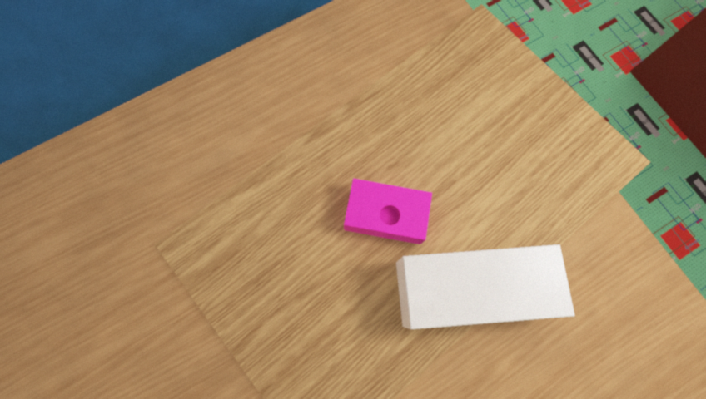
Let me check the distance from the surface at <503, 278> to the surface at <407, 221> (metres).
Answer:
0.101
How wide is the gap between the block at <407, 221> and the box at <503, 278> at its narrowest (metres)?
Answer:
0.017
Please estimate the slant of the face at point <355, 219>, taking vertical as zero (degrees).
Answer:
90
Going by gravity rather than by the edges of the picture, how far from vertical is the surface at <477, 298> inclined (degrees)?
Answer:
90
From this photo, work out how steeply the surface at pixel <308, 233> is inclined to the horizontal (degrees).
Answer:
0
